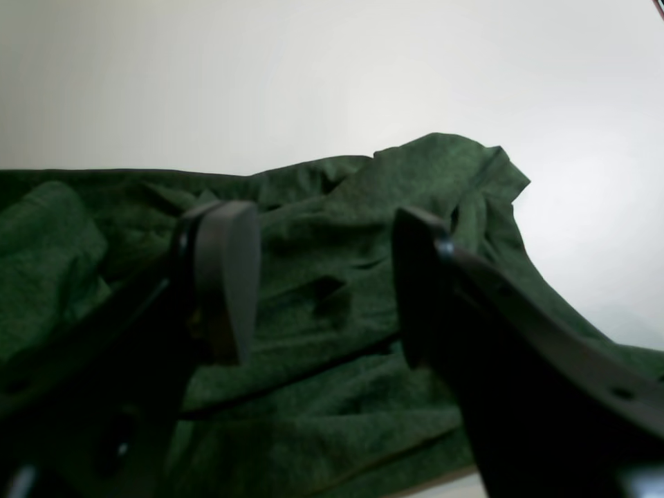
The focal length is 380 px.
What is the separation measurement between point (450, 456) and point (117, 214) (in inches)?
9.16

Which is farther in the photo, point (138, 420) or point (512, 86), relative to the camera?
point (512, 86)

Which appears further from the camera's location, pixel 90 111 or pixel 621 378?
pixel 90 111

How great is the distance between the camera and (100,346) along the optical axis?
6.0 centimetres

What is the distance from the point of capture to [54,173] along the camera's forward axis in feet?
0.82

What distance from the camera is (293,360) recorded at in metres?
0.19

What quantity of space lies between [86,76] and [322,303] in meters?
0.26

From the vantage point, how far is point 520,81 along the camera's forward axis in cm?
27.1

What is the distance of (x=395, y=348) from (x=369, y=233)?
0.195ft

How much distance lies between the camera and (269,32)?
0.30 m

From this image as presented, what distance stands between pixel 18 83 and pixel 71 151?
92mm

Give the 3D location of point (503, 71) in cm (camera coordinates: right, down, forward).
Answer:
(12.3, -12.8, 27.5)

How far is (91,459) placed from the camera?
0.188 feet

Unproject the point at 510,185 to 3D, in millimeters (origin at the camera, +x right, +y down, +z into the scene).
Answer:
(108, -38, 232)

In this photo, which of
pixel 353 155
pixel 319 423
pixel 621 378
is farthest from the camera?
pixel 353 155

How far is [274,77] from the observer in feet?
0.92

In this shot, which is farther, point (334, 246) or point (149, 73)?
point (149, 73)

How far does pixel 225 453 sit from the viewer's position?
0.578 feet

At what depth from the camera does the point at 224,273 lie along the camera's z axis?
83 millimetres

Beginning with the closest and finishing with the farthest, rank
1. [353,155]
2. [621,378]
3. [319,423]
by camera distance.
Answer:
1. [621,378]
2. [319,423]
3. [353,155]

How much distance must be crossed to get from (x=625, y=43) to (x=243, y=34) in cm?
28.8

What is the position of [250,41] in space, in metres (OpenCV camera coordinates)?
(-0.064, -0.162, 0.294)

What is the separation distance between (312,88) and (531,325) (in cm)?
24.9
